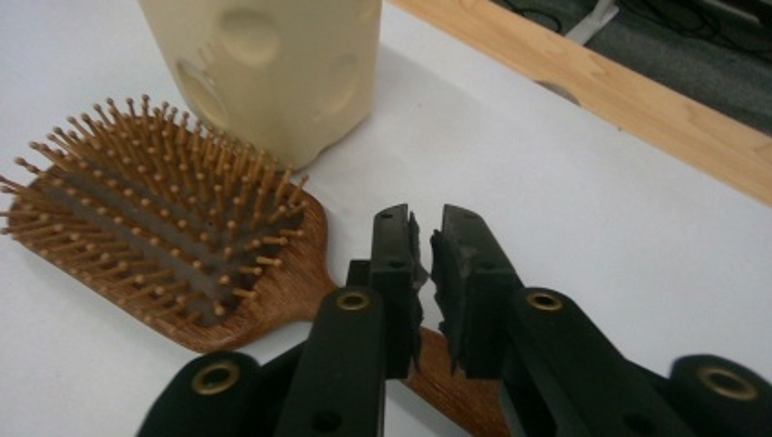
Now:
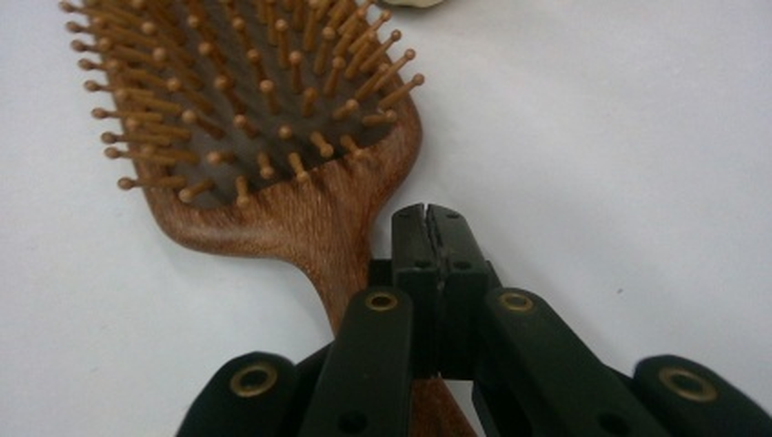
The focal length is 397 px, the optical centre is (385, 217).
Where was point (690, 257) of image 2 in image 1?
hidden
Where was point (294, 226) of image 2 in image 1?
moved
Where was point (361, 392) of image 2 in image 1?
on the gripper
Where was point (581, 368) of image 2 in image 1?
on the gripper
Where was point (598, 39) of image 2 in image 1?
[427, 172]
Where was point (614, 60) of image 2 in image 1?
[439, 187]
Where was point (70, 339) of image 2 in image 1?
out of view
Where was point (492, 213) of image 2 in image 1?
hidden
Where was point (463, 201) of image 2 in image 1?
hidden
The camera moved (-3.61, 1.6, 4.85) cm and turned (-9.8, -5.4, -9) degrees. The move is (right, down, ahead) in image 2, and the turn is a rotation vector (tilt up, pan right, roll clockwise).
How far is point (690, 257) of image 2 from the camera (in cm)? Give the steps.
Match in image 1: hidden, so can't triangulate
Estimated depth ≈ 12.6 cm
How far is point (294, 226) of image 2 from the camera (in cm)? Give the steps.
Match in image 1: it moved, so can't triangulate
Estimated depth ≈ 9.0 cm
